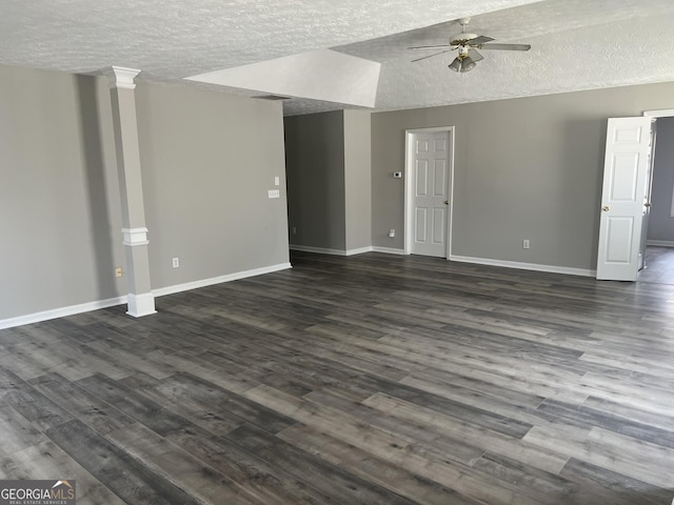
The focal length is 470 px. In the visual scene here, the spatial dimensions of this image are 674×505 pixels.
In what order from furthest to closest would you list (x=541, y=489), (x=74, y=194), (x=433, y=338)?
(x=74, y=194) → (x=433, y=338) → (x=541, y=489)

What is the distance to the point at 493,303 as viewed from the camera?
5160mm

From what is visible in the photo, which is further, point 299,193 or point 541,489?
point 299,193

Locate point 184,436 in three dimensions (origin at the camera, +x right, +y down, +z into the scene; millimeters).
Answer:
(-850, 1026, 2607)

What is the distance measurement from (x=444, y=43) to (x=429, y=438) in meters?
4.82

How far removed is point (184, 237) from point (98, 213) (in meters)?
1.07

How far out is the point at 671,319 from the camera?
451 cm

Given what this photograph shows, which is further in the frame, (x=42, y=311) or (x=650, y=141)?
(x=650, y=141)

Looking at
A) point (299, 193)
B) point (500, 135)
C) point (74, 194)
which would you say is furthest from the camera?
point (299, 193)

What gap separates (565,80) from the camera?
5988mm

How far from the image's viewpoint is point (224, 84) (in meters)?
5.43

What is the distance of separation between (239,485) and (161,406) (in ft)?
3.33

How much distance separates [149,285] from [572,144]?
5.66 metres

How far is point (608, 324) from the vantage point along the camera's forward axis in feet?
14.4

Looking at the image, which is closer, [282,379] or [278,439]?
[278,439]

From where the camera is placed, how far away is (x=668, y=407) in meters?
2.85

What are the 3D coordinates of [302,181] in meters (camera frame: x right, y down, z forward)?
(-0.63, -1.31, 8.61)

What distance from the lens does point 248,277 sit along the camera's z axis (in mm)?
6637

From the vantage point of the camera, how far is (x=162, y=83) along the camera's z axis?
5.33 m

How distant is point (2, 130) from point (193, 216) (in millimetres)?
2138

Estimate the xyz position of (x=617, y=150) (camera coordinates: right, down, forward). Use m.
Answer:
(3.52, -1.28, 5.86)

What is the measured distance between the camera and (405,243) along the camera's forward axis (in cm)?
827

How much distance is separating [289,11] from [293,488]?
106 inches
